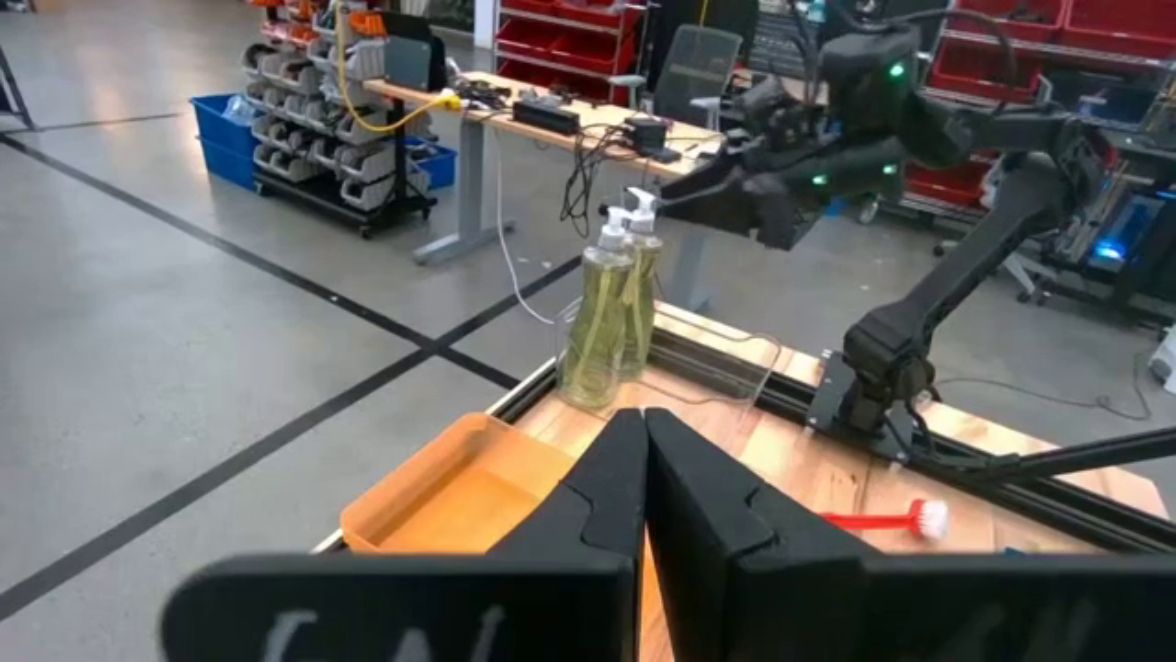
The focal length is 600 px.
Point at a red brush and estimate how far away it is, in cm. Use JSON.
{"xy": [925, 521], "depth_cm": 61.9}
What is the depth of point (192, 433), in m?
1.764
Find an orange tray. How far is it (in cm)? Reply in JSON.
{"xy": [467, 488], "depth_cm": 61.3}
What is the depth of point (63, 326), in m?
2.103
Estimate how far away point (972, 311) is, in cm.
323.8
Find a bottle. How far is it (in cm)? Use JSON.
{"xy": [644, 241], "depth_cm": 72.1}
